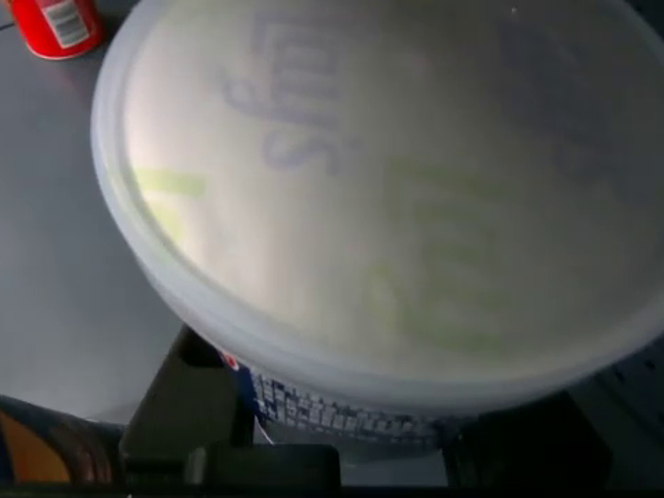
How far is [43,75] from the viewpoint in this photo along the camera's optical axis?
0.354 metres

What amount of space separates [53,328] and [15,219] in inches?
3.47

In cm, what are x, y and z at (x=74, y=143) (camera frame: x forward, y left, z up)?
(31.9, 18.8, 7.7)

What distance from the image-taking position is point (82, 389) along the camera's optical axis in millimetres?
233

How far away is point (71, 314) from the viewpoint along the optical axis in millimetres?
253

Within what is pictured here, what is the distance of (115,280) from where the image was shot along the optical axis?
0.266 meters

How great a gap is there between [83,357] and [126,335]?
25 mm

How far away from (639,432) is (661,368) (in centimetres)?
4.5

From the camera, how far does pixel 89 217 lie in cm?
28.7

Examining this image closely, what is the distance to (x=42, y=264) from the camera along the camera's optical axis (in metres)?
0.268

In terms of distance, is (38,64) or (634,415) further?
(38,64)

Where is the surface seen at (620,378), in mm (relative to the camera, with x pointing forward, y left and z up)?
(237, -142, -64)

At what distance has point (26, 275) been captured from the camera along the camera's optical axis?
26.4 centimetres

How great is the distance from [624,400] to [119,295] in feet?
0.908

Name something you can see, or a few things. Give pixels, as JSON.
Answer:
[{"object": "back can", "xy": [414, 194]}]

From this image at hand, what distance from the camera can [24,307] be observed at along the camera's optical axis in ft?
0.833
